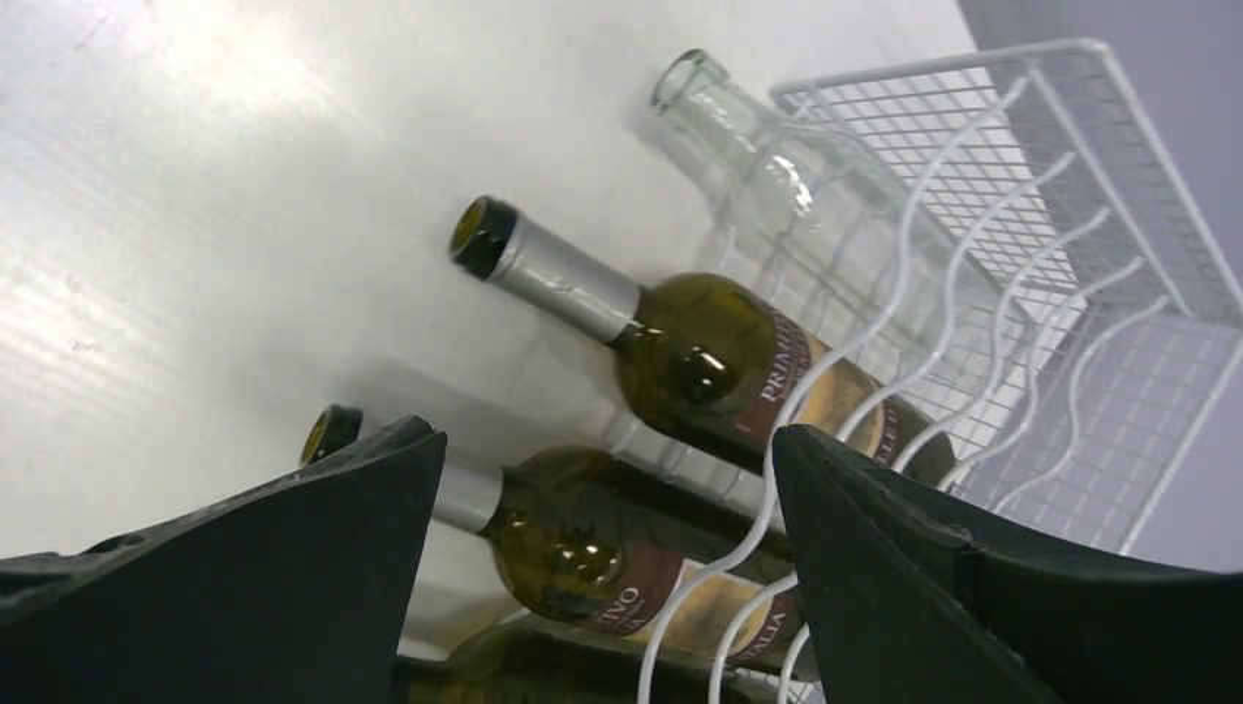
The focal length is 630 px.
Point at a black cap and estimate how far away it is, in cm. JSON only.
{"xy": [490, 219], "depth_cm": 21.1}
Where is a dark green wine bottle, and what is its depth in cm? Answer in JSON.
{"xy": [601, 536], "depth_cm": 25.3}
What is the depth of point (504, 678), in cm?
27.2
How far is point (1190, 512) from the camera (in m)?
0.42
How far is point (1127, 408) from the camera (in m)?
0.29
